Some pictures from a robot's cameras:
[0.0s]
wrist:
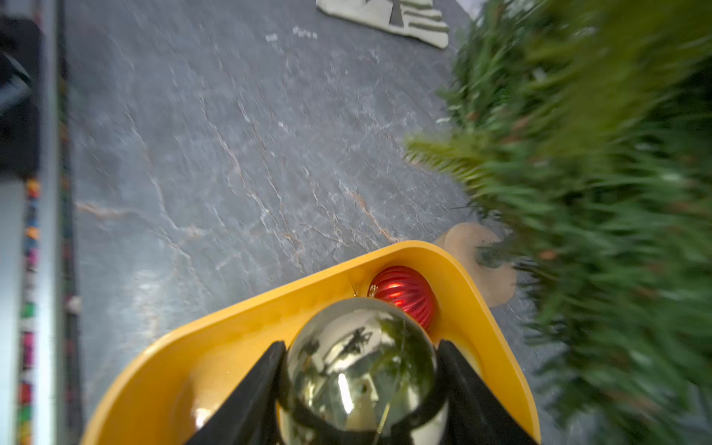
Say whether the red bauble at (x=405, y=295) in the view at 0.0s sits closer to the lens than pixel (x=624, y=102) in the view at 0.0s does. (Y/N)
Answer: N.
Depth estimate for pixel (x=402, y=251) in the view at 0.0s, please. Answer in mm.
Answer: The camera sees pixel (x=402, y=251) in the view at 0.0s at a depth of 201 millimetres.
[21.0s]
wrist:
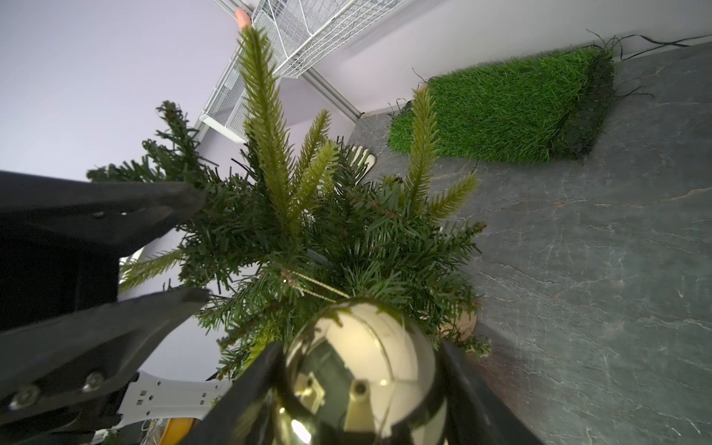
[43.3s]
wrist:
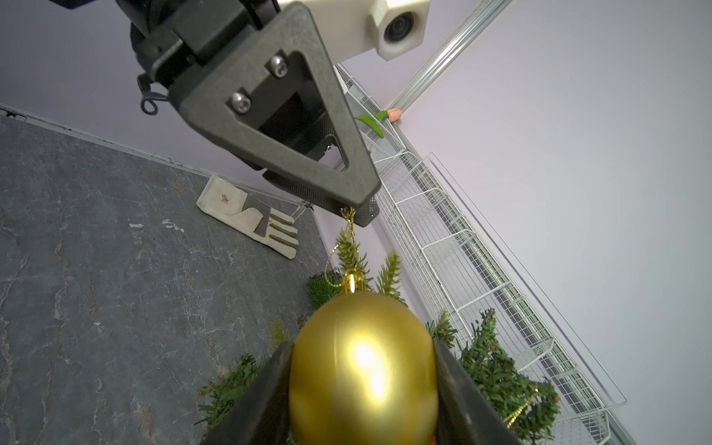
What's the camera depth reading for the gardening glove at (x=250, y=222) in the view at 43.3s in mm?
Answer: The camera sees the gardening glove at (x=250, y=222) in the view at 43.3s at a depth of 621 millimetres.
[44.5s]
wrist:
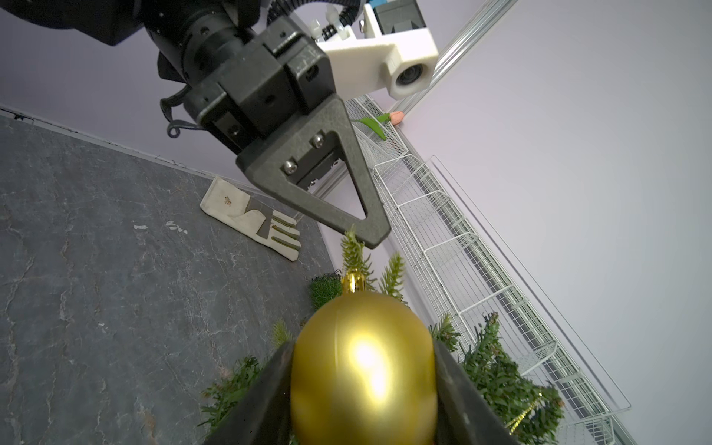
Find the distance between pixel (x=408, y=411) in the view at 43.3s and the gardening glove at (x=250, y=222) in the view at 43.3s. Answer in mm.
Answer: Between pixel (x=408, y=411) in the view at 43.3s and the gardening glove at (x=250, y=222) in the view at 43.3s, the distance is 621 millimetres.
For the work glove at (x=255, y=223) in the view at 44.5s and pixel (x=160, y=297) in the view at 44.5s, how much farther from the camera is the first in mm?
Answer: The work glove at (x=255, y=223) in the view at 44.5s sits deeper in the scene than pixel (x=160, y=297) in the view at 44.5s, by 236 millimetres.
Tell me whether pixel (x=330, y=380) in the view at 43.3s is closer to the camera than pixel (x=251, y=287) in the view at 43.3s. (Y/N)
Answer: Y.
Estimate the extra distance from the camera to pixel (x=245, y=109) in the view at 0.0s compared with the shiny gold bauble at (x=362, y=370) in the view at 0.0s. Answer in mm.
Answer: Relative to the camera, pixel (x=245, y=109) in the view at 0.0s is deeper than the shiny gold bauble at (x=362, y=370) in the view at 0.0s by 233 millimetres.
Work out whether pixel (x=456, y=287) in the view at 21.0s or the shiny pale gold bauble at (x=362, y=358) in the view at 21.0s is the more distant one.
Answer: In terms of distance to the camera, between pixel (x=456, y=287) in the view at 21.0s and the shiny pale gold bauble at (x=362, y=358) in the view at 21.0s the larger belongs to pixel (x=456, y=287) in the view at 21.0s.
